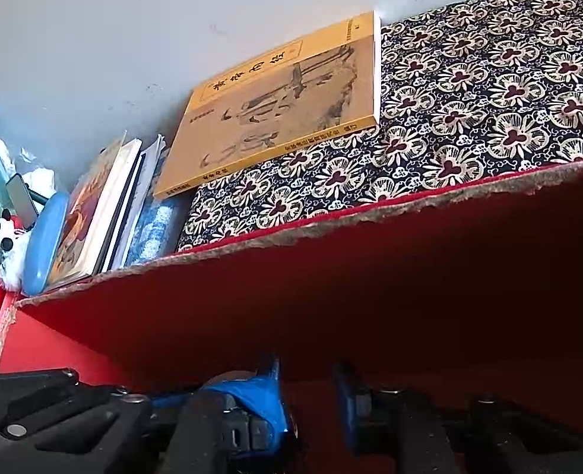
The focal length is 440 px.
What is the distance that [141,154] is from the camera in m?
0.552

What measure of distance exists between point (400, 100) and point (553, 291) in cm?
24.5

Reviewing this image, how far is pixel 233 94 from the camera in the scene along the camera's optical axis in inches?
18.38

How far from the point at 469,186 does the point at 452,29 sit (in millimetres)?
324

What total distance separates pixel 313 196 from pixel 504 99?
15.8cm

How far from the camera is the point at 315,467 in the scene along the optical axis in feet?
0.660

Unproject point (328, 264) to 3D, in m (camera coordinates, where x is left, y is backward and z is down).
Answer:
(-0.011, -0.136, 0.008)

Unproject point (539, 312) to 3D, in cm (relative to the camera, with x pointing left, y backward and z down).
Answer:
(-8.8, -13.8, 2.6)

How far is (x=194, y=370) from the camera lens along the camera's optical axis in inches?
9.90

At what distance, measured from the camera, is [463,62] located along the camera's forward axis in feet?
1.053

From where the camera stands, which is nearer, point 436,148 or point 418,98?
point 436,148

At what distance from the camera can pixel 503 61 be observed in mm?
297

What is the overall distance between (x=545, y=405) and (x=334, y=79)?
314 millimetres

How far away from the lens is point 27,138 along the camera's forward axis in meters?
0.641

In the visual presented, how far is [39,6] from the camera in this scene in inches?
17.37

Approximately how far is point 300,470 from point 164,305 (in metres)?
0.109

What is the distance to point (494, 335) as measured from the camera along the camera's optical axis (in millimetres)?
159

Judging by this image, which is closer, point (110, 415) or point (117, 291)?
point (110, 415)

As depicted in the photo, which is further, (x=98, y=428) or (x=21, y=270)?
(x=21, y=270)

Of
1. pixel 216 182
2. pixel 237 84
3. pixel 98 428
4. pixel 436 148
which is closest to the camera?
pixel 98 428

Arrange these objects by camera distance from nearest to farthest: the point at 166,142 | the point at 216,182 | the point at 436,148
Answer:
1. the point at 436,148
2. the point at 216,182
3. the point at 166,142

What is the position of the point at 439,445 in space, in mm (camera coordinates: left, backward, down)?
(-25, -66, 35)

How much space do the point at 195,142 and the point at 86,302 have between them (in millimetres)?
292
